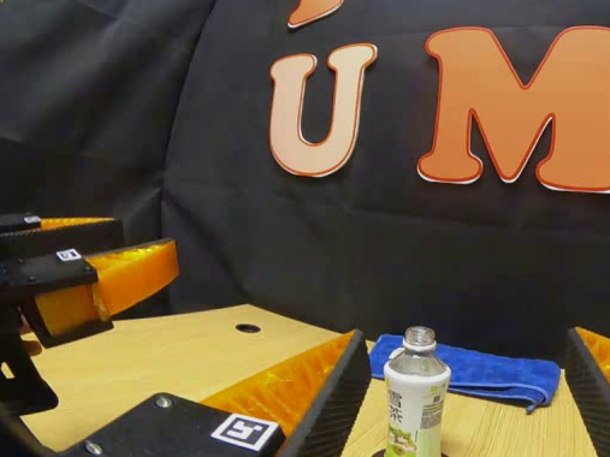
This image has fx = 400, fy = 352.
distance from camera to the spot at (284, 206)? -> It's 86.0 centimetres away.
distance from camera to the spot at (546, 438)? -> It's 36.4 centimetres away.
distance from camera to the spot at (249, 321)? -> It's 88.3 centimetres away.
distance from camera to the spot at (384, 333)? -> It's 74.0 centimetres away.
